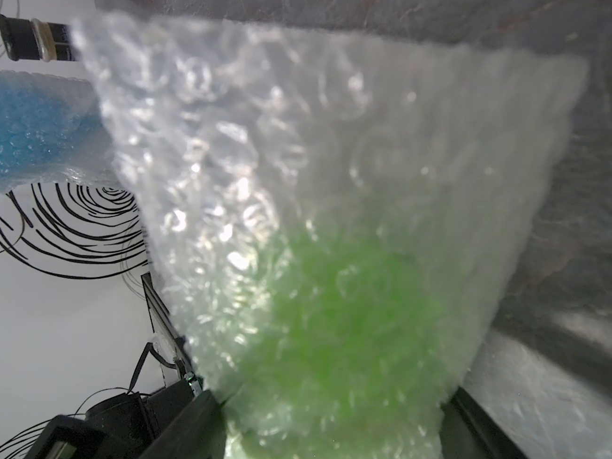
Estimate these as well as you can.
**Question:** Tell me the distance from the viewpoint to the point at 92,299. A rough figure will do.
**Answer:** 650 mm

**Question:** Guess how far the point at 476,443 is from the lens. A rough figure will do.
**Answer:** 74 mm

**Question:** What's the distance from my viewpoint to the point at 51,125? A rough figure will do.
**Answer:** 280 mm

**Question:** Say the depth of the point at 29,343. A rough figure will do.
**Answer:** 611 mm

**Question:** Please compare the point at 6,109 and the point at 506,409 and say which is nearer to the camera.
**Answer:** The point at 506,409

